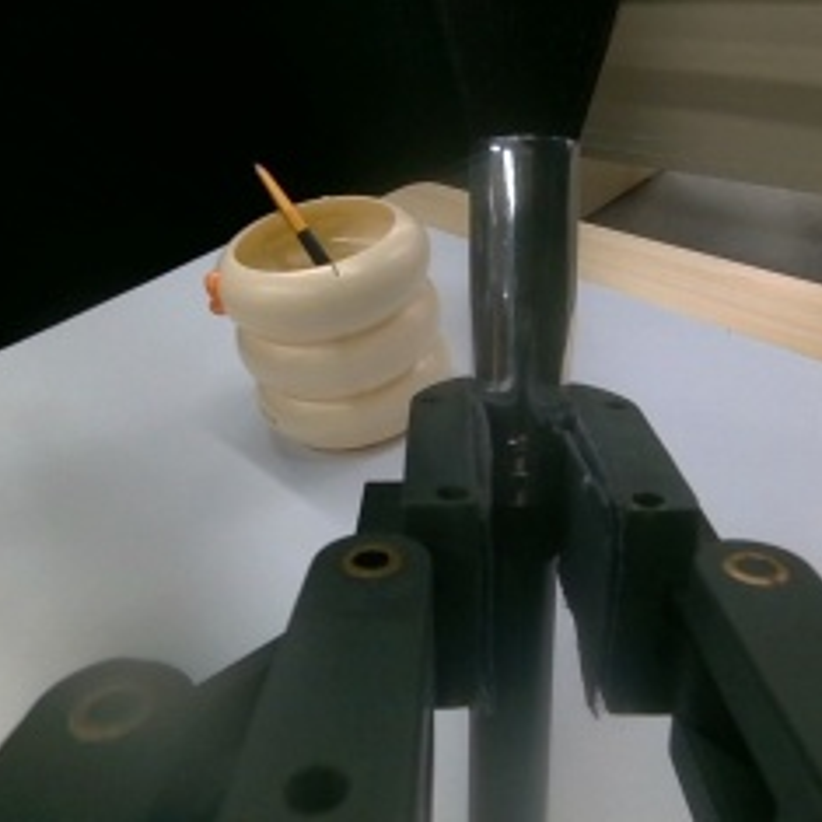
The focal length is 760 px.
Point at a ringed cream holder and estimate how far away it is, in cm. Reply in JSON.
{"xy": [341, 341], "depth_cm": 33.6}
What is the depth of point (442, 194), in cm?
67.1
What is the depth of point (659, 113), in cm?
156.0
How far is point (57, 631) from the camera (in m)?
0.315
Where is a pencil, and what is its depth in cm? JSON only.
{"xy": [309, 239], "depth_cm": 37.6}
